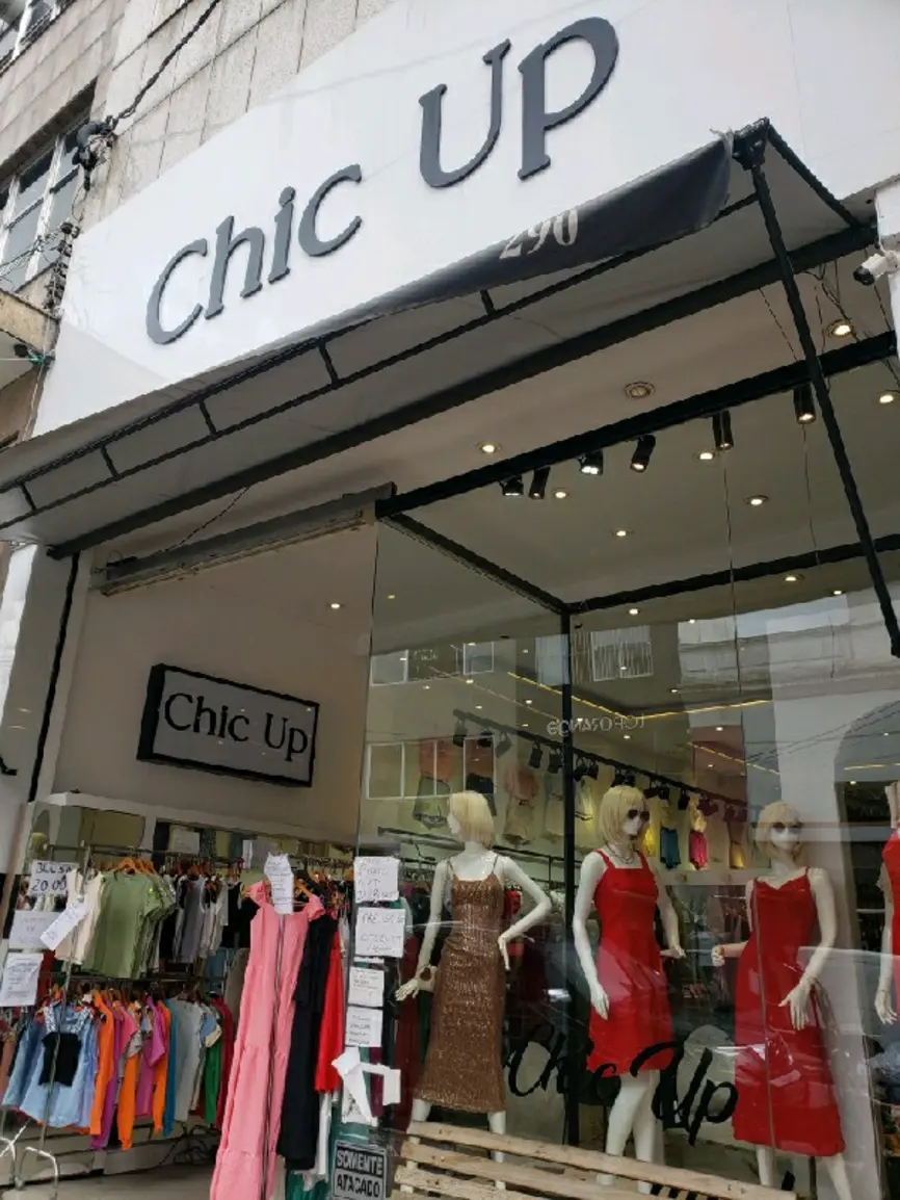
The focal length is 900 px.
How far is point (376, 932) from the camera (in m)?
4.212
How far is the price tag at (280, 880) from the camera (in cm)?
436.7
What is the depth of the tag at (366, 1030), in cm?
412.0
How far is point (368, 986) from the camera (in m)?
4.173
